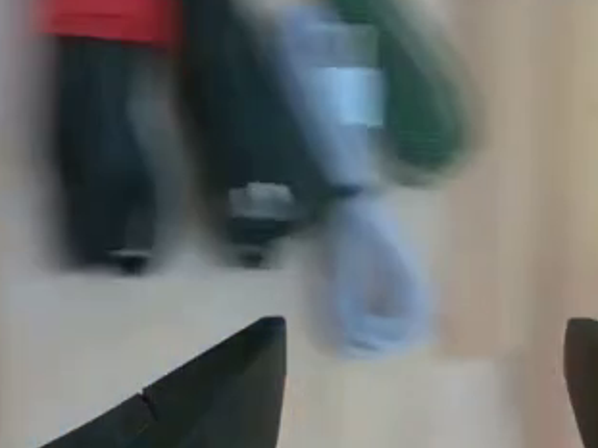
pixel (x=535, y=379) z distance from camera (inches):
9.9
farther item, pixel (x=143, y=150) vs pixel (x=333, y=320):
pixel (x=333, y=320)
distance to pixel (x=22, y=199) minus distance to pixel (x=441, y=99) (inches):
-2.3
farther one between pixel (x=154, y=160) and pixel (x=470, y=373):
pixel (x=470, y=373)
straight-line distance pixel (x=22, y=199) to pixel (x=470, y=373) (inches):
6.4
